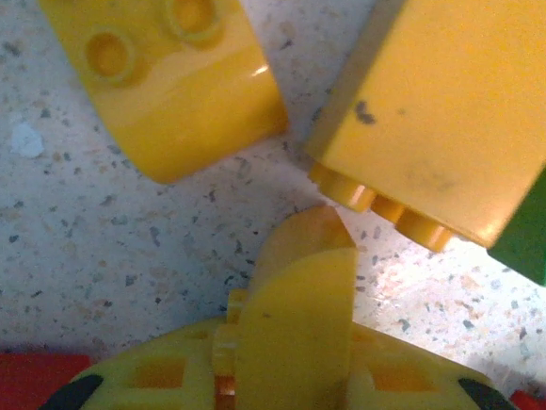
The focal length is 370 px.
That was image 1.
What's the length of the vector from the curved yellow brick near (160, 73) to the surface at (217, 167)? 28 millimeters
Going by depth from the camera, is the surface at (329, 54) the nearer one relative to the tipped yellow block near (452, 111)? No
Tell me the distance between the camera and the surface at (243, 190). 88 millimeters
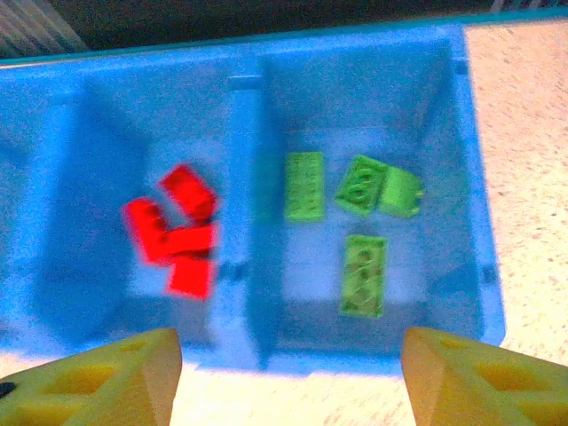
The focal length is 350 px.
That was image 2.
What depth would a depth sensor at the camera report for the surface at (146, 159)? 373 millimeters
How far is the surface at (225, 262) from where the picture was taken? 215 millimeters
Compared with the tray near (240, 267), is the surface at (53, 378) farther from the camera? No
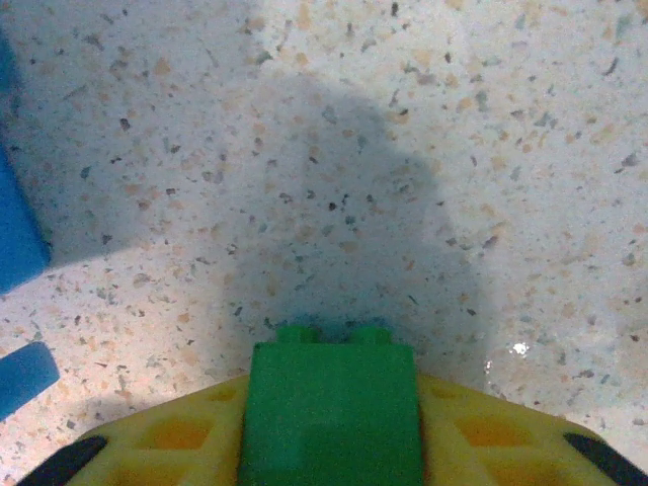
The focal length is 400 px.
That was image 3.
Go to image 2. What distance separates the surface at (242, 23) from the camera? 409 millimeters
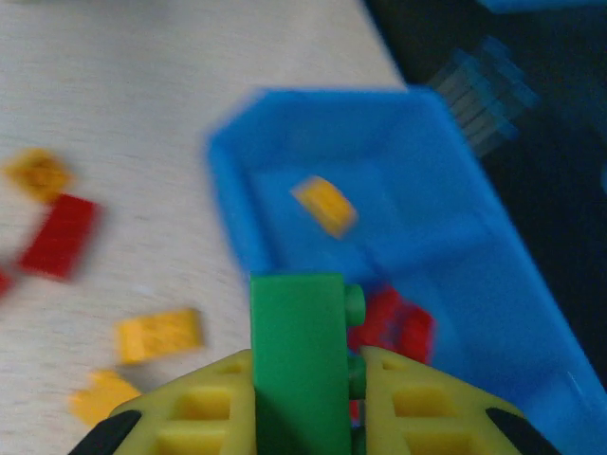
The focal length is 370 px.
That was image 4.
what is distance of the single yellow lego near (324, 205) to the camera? 383 millimeters
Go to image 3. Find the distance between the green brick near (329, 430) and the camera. 70 millimeters
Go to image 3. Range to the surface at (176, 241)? 90 millimeters
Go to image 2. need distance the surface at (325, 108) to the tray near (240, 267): 175 millimeters
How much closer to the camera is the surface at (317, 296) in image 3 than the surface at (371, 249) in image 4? 177 millimeters
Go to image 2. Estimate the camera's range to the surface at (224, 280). 212 millimeters
